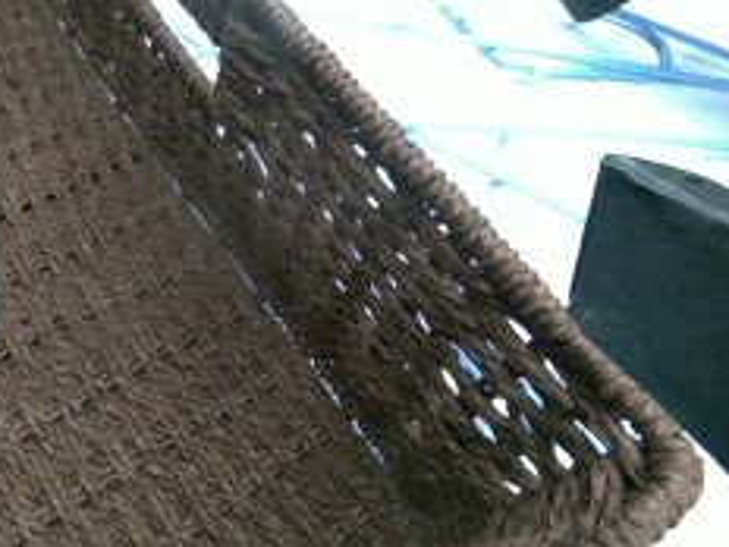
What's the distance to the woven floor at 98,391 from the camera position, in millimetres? 219 millimetres
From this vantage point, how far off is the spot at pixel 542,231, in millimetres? 308 millimetres
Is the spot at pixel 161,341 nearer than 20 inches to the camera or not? yes
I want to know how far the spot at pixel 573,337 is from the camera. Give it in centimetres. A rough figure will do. 14 centimetres
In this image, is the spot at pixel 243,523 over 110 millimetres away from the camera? yes
